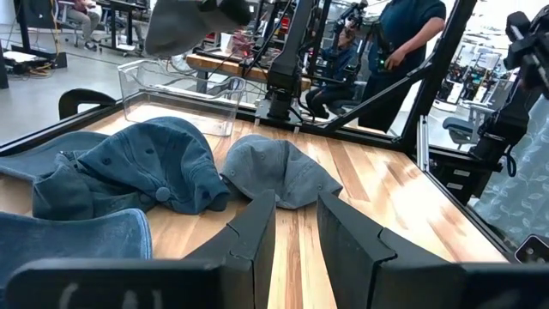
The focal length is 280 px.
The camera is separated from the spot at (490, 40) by 3380 millimeters.
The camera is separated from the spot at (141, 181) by 339 millimeters.
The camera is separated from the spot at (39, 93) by 2949 millimeters.
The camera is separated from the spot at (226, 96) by 584 millimeters.
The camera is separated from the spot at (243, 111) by 790 millimeters.
